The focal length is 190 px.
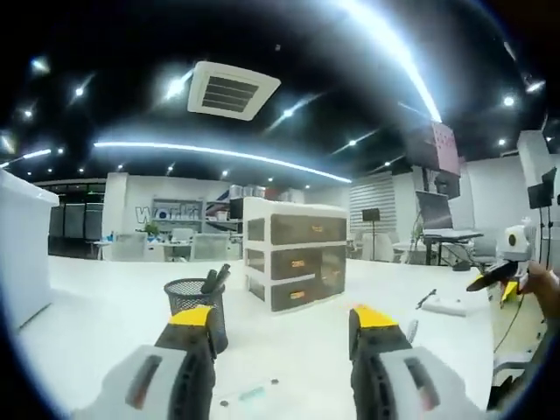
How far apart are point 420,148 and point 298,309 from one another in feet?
3.149

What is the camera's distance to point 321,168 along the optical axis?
4.838 m

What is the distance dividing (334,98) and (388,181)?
3.324 m

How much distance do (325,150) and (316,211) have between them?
154.12 inches

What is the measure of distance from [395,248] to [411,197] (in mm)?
2787

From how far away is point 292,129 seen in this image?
3068 millimetres

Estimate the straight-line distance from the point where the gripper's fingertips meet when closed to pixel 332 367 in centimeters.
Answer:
15.4

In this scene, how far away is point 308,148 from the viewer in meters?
3.776

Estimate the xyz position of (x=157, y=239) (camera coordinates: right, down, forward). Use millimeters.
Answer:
(-1991, 265, 2413)

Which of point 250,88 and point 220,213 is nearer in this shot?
point 250,88

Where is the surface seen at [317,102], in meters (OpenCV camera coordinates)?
(0.511, -1.804, 2.327)

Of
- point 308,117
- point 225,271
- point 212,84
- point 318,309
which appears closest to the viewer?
point 225,271

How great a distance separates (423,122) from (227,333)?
1249 mm

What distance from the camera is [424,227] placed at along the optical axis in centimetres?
74.2

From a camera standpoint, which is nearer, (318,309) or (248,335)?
(248,335)

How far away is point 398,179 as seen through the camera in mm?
4328

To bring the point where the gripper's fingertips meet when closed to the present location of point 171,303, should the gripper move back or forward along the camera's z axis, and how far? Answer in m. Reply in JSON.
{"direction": "forward", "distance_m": 0.065}

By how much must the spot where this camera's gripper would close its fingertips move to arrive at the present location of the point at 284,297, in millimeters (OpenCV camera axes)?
(6, 101, 230)

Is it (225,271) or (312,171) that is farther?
(312,171)

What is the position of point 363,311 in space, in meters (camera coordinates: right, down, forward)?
(0.048, 0.053, 0.095)

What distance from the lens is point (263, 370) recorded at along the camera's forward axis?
0.172 meters

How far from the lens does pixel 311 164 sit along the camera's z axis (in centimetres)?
456.6

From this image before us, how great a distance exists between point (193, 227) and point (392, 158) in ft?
18.363

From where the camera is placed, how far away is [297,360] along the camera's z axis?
0.196 metres

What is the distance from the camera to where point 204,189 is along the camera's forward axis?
5.026 m

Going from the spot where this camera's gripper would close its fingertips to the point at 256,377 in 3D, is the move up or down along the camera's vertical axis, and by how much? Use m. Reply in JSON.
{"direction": "down", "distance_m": 0.130}

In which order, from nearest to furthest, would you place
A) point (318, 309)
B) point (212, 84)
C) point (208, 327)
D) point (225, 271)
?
1. point (208, 327)
2. point (225, 271)
3. point (318, 309)
4. point (212, 84)
